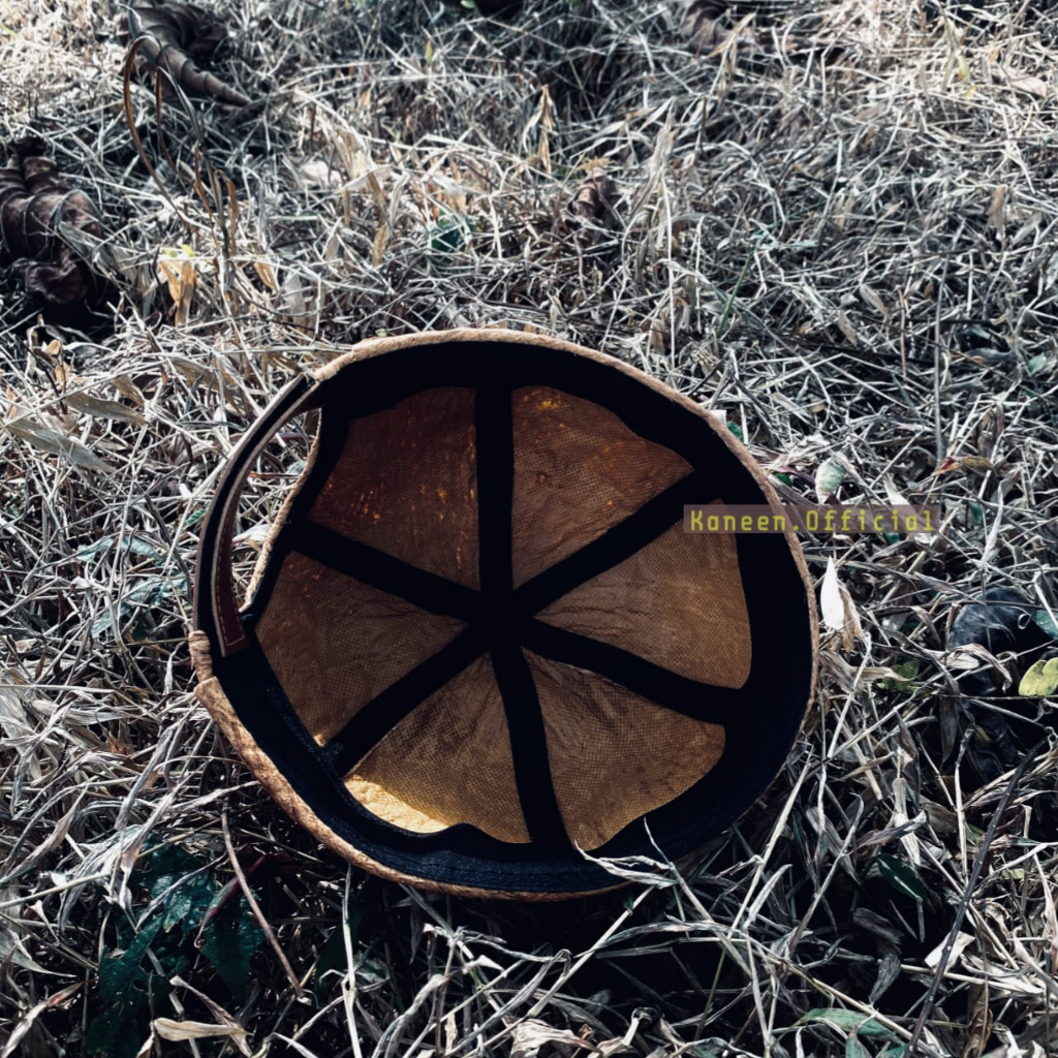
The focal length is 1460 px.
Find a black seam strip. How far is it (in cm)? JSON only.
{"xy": [636, 675], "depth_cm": 47.9}
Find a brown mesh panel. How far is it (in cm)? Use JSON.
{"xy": [668, 608], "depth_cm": 47.7}
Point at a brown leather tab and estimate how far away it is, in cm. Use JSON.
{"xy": [223, 523], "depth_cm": 38.3}
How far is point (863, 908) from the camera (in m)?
0.40
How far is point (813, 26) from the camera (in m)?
0.65
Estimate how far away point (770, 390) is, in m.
0.50
